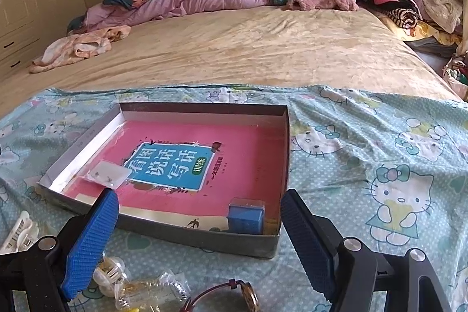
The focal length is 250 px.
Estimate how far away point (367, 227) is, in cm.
20.2
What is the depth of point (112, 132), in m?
0.44
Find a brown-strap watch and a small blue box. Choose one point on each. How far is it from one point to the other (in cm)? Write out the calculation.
Brown-strap watch: pixel (222, 309), depth ≈ 18.1 cm
Small blue box: pixel (245, 216), depth ≈ 20.4 cm
Offset across the image ≈ 8.8 cm
Depth offset = 20.4 − 18.1 = 2.3 cm
Total distance = √(offset across the image² + depth offset²) = √(8.8² + 2.3²) = 9.1 cm
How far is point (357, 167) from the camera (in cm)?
26.4
